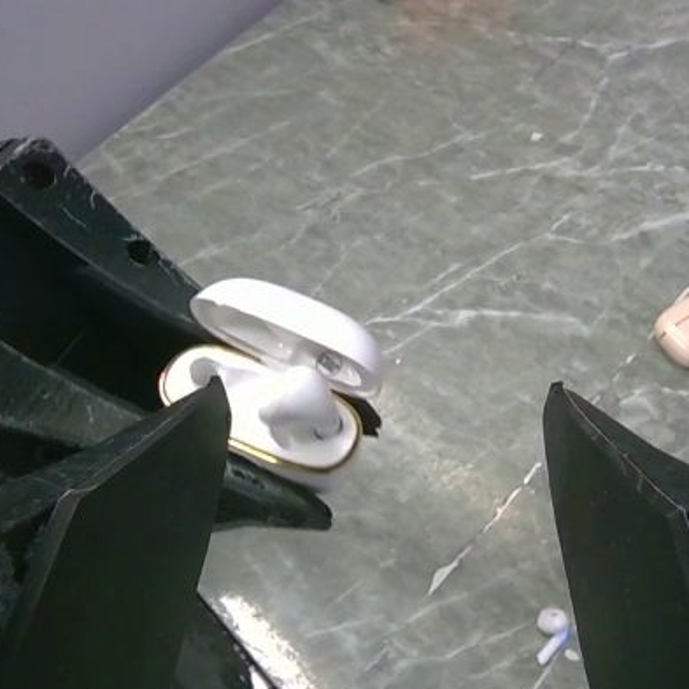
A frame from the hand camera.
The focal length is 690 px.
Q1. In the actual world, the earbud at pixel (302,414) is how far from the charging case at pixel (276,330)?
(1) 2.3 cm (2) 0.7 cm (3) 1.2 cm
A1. (1)

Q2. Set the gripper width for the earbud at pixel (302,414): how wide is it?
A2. 1.7 cm

